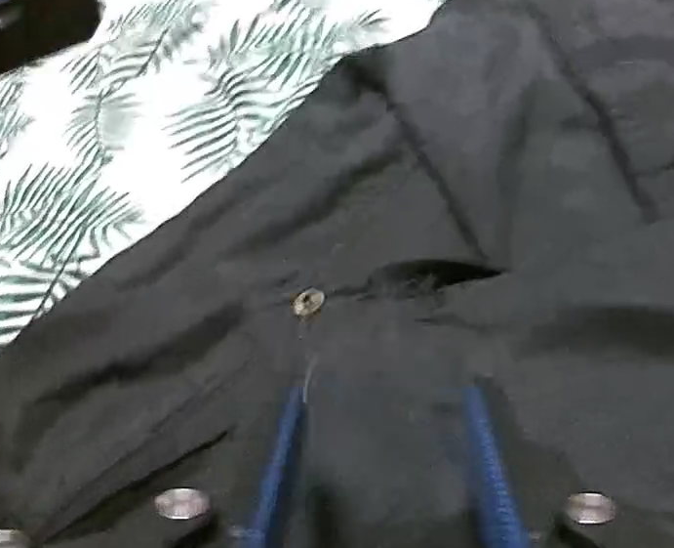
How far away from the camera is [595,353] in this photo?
0.18 meters

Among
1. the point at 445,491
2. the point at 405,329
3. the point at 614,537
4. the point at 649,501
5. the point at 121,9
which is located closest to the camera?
the point at 614,537

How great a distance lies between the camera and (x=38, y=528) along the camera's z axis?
196 millimetres

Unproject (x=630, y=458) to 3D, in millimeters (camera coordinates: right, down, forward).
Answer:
(86, 56, 158)

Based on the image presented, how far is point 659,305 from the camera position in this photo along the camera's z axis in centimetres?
17.6

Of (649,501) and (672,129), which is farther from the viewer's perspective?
(672,129)

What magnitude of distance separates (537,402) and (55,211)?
0.931 ft

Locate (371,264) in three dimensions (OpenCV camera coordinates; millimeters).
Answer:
(14, -4, 243)

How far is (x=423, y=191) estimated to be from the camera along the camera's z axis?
0.26m

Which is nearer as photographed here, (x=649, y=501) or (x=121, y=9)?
(x=649, y=501)

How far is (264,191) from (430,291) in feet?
0.33

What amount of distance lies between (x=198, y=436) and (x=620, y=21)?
11.48 inches

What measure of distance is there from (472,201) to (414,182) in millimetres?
31

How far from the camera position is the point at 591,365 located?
0.18m

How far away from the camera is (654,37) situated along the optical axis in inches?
10.59

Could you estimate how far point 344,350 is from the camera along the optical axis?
21.6cm

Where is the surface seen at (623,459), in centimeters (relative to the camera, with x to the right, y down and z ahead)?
(8.4, 5.6, 15.9)

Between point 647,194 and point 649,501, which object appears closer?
point 649,501

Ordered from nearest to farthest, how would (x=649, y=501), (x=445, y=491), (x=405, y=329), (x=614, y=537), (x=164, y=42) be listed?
(x=614, y=537)
(x=649, y=501)
(x=445, y=491)
(x=405, y=329)
(x=164, y=42)

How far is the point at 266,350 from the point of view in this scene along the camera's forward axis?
0.747 ft

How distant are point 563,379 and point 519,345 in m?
0.02

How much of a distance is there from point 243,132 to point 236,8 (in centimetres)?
18.2

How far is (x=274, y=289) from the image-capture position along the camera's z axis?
0.24 meters
